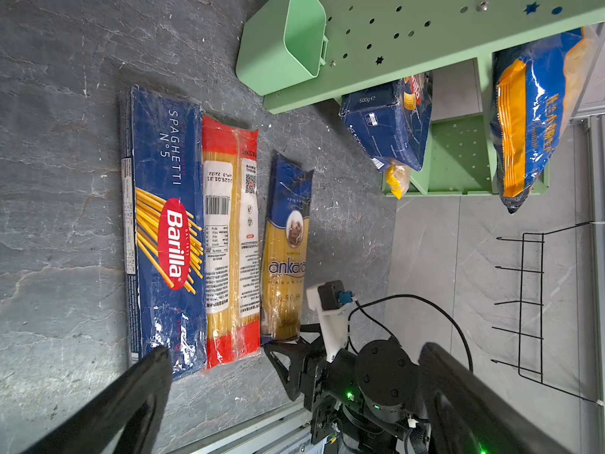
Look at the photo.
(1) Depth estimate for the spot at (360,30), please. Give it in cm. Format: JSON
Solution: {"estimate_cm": 29}
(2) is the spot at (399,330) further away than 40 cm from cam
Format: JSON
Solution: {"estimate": true}
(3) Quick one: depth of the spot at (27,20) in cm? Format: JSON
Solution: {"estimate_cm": 18}
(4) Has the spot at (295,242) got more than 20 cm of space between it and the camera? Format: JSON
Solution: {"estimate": true}
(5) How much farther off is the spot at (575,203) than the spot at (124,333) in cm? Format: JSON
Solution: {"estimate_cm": 41}
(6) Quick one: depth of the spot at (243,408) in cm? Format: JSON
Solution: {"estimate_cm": 38}
